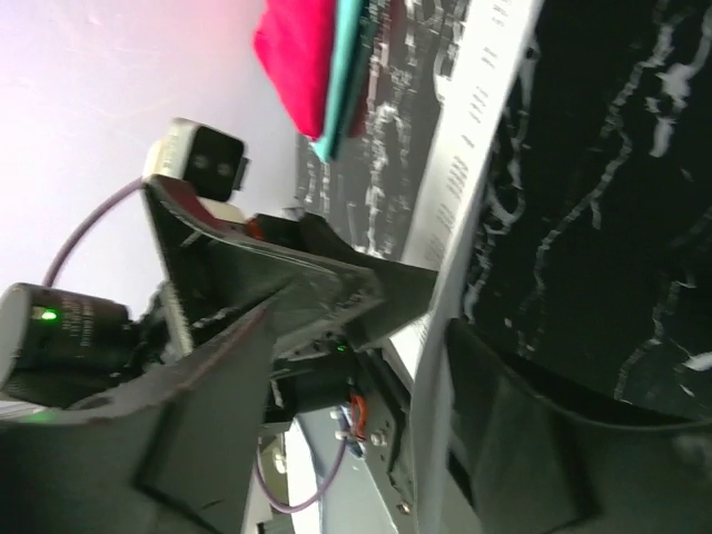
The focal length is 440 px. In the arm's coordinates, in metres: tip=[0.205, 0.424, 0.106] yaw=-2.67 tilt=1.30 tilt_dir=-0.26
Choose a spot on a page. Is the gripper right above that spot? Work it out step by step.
Page: pixel (497, 27)
Going straight down, the gripper lands at: (562, 303)
Error right in the picture: about -0.041 m
Error up in the picture: about 0.120 m
Picture right, in the arm's axes = (cos(yaw), sin(yaw)) = (cos(-2.67), sin(-2.67)) = (-0.891, -0.454)
Picture up, in the arm's axes = (-sin(yaw), cos(yaw)) = (0.454, -0.891)
Move = error right * picture right + error up * picture up = -0.041 * (-0.891, -0.454) + 0.120 * (0.454, -0.891) = (0.091, -0.088) m
Goal = tip + move = (0.205, 0.424) + (0.091, -0.088) = (0.296, 0.336) m
Distance to move = sqrt(0.091^2 + (-0.088)^2) = 0.127 m
Lined up (within 0.02 m)? 0.127 >= 0.02, so no
